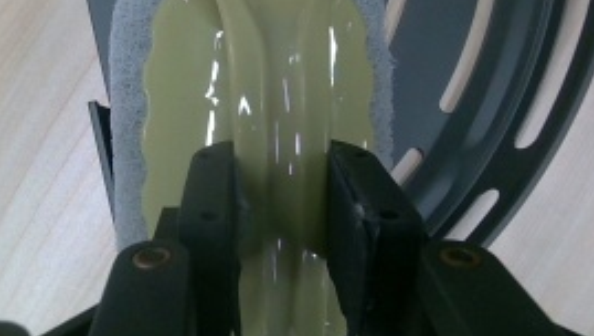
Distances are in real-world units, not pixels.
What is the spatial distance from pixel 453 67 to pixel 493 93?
22 millimetres

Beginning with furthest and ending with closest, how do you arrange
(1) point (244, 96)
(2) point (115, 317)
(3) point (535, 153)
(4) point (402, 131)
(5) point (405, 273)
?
1. (4) point (402, 131)
2. (3) point (535, 153)
3. (1) point (244, 96)
4. (5) point (405, 273)
5. (2) point (115, 317)

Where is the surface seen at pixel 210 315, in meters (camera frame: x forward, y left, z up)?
(0.076, 0.014, -0.023)

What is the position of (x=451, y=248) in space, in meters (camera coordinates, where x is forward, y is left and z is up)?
(0.078, -0.024, -0.012)

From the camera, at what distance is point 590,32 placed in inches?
7.99

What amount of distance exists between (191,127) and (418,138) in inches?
5.47

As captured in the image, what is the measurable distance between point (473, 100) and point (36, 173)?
199mm

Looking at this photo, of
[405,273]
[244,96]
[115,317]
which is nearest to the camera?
[115,317]

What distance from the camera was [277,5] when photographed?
107mm

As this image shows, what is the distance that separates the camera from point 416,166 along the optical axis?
0.228m

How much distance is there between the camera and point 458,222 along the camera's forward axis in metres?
0.226

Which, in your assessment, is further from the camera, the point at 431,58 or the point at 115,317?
the point at 431,58

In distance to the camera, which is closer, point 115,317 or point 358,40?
point 115,317

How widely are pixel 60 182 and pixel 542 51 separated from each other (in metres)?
0.222

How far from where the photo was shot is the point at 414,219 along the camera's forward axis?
0.261 ft

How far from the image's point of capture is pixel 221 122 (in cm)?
11.1

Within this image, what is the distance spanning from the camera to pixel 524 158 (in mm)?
209

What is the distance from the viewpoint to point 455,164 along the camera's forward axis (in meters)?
0.230

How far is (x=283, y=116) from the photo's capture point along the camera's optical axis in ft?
0.342

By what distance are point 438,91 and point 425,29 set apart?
0.094ft

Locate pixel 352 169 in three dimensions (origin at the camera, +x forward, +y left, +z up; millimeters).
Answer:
(95, -10, 0)

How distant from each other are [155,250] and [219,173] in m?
0.023

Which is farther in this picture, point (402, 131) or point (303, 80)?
point (402, 131)
